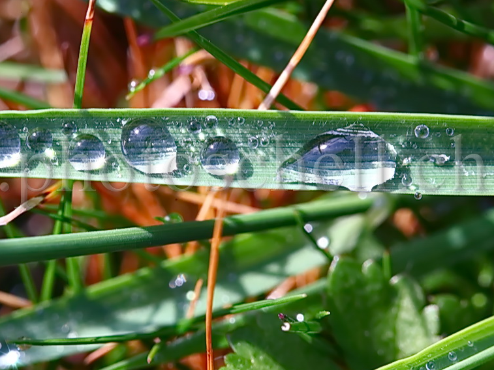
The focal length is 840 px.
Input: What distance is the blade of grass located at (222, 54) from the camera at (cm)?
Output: 8.2
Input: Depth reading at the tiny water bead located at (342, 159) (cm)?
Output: 7.7
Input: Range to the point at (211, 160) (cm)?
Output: 7.7
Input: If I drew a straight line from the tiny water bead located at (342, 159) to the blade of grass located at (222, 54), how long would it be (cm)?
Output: 1.6
